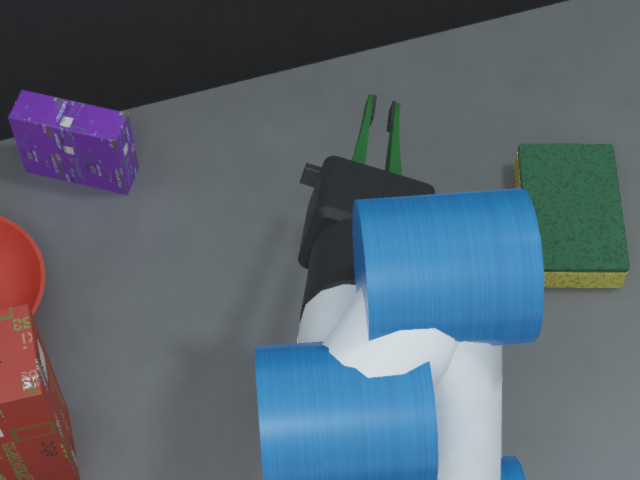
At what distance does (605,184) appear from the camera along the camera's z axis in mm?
1004

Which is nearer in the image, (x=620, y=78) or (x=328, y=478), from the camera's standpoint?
(x=328, y=478)

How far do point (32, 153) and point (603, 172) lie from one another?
1.433 feet

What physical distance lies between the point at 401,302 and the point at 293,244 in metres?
0.388

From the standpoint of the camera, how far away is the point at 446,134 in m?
1.066

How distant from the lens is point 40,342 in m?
0.831

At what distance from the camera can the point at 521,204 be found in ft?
2.109

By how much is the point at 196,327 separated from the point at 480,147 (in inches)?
10.74

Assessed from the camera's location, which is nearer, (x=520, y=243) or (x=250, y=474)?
(x=520, y=243)

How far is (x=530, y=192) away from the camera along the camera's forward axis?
100.0 cm

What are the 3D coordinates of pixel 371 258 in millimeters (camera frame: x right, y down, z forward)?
(24, 9, 626)

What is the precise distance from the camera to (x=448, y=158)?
105.3 centimetres

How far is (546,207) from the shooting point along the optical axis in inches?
39.09

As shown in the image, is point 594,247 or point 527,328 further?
point 594,247

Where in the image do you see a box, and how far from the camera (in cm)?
(74, 142), 99.0 cm

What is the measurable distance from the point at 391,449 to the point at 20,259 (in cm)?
44.3

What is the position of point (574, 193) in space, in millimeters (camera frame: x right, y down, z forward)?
(192, -35, 1000)

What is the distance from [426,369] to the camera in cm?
63.9
